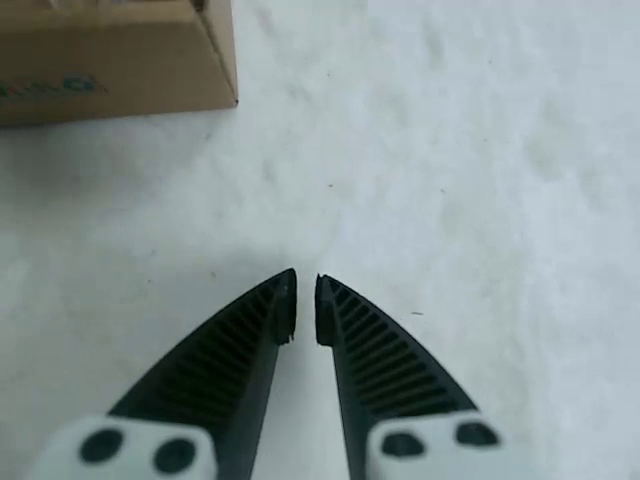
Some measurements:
### Is the separation between the point at (x=365, y=352) and the camera under 15cm?
yes

### Compute the norm of the vector from the point at (x=268, y=432) to the point at (x=571, y=342). Give it in cm. A rough figure will do. Reply in plain English.
Straight line: 11cm.

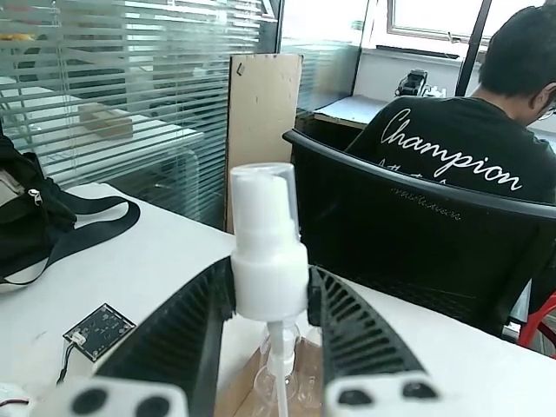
### Is the separation between the point at (x=493, y=131) and the camera under 100cm?
yes

### Compute the norm of the vector from the point at (x=264, y=239) to the point at (x=65, y=155). Give it in cm. A rough figure will do. Reply in plain English.
Straight line: 93cm.

